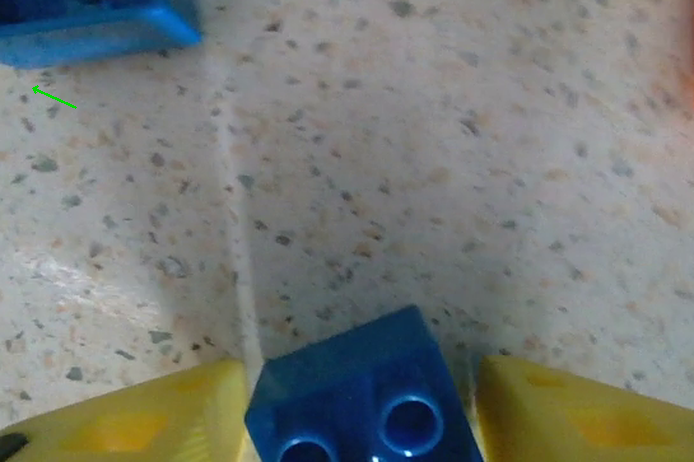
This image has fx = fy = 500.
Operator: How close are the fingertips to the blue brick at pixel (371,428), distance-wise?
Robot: 2.0 cm
